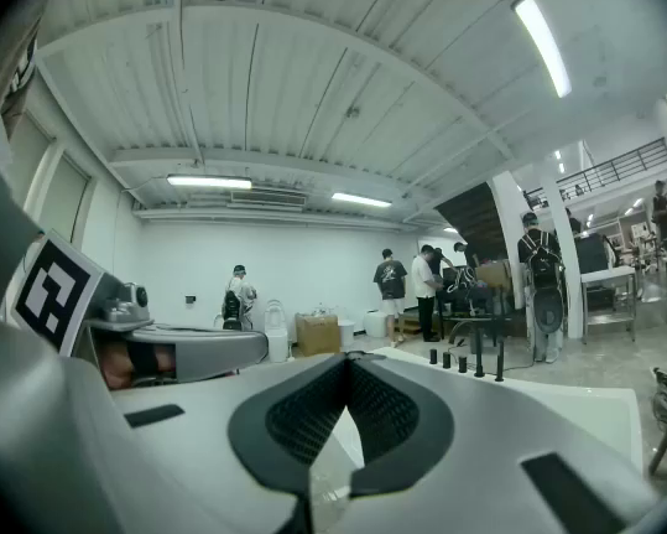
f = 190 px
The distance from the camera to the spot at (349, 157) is 2.43 m.
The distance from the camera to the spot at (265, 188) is 2.69 m.
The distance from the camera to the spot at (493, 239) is 3.68 m.
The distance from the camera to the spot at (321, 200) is 3.62 m.
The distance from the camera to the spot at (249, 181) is 2.28 m.
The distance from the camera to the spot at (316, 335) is 2.90 m.
